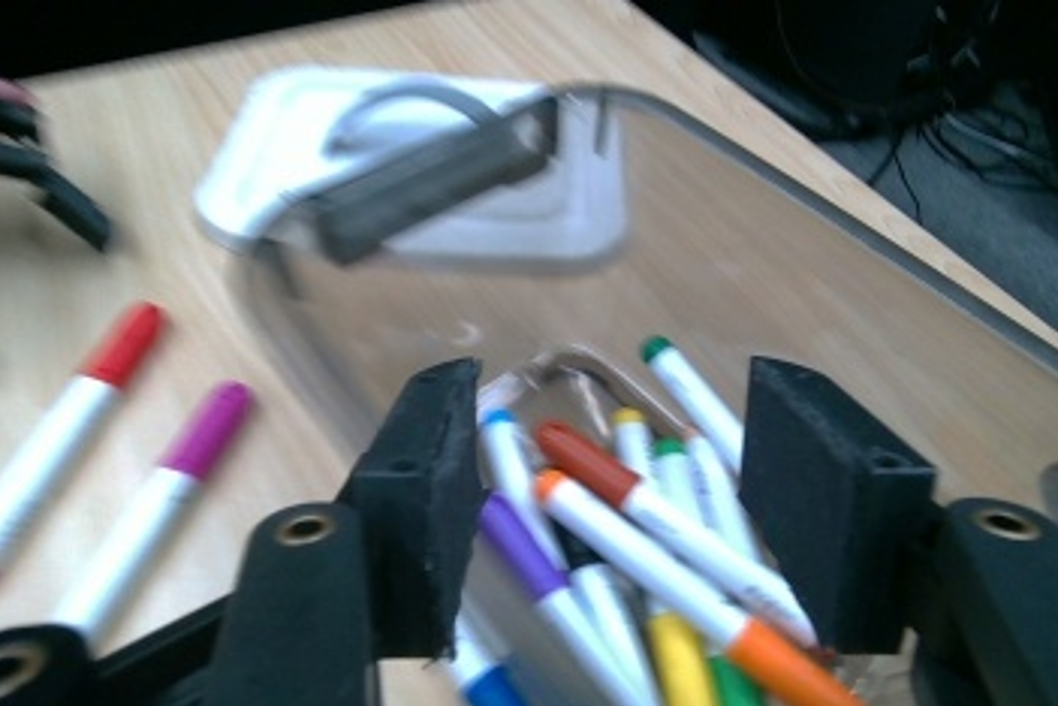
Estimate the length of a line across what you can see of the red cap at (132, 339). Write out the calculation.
True size ≈ 4.2 cm
Opposite edges: (101, 378), (158, 307)
Size in pixels = sqrt((158 - 101)^2 + (378 - 307)^2) = 91 px
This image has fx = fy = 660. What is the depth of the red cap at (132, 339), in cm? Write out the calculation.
Depth = focal length * true size / size in pixels = 660 * 4.2 / 91 = 30.5 cm
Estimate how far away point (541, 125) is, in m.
0.239
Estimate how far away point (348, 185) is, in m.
0.200
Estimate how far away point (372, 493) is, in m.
0.070
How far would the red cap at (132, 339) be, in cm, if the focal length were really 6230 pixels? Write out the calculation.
Depth = focal length * true size / size in pixels = 6230 * 4.2 / 91 = 287.5 cm
